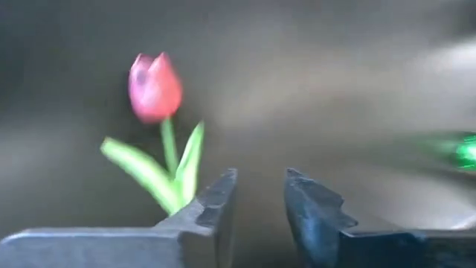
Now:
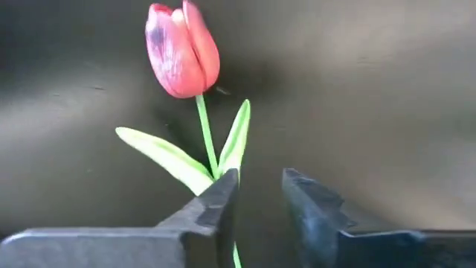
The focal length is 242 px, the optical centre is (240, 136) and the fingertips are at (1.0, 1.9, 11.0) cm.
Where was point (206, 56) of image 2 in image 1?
[174, 90]
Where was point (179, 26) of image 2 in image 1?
[158, 70]
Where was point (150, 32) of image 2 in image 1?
[136, 74]
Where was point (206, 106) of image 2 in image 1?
[171, 126]
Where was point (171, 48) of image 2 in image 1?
[153, 81]
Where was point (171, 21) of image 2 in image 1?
[152, 67]
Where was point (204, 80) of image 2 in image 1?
[172, 105]
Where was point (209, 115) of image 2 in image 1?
[173, 133]
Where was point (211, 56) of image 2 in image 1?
[179, 88]
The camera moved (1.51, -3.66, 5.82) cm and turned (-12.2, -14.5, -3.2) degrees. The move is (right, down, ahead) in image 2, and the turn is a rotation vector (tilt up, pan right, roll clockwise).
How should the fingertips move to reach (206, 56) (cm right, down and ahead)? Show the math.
Same point in image 1: (174, 90)
Lens distortion: small
Without the rotation = (174, 90) rotated by (12.2, 14.5, 3.2) degrees = (239, 34)
Disparity in x = 239 - 206 = 33 px
Pixels from centre = 239 - 240 = -1 px
Depth = (focal length · move right - pixels from centre · move ahead) / disparity = (242 · 1.51 - (-1) · 5.82) / 33 = (365.42 - (-5.82)) / 33 = 371.24 / 33 = 11.2 cm
Right of the camera = (x - centre x) · depth / focal length = (206 - 240) · 11.2 / 242 = -1.6 cm
Down from the camera = (y - centre y) · depth / focal length = (56 - 136) · 11.2 / 242 = -3.7 cm
From the fingertips = (right, down, depth) - fingertips = (-1.6, -3.7, 11.2) - (1.0, 1.9, 11.0) = (-2.6, -5.6, 0.2) cm
Is that point where the fingertips would close? no
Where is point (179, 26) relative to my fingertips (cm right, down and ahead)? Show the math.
Same point in image 1: (158, 70)
Lens distortion: small
Without the rotation = (158, 70) rotated by (12.2, 14.5, 3.2) degrees = (224, 12)
Disparity in x = 224 - 179 = 45 px
Pixels from centre = 224 - 240 = -16 px
Depth = (focal length · move right - pixels from centre · move ahead) / disparity = (242 · 1.51 - (-16) · 5.82) / 45 = (365.42 - (-93.12)) / 45 = 458.54 / 45 = 10.2 cm
Right of the camera = (x - centre x) · depth / focal length = (179 - 240) · 10.2 / 242 = -2.6 cm
Down from the camera = (y - centre y) · depth / focal length = (26 - 136) · 10.2 / 242 = -4.6 cm
From the fingertips = (right, down, depth) - fingertips = (-2.6, -4.6, 10.2) - (1.0, 1.9, 11.0) = (-3.6, -6.5, -0.8) cm
Is that point where the fingertips would close? no
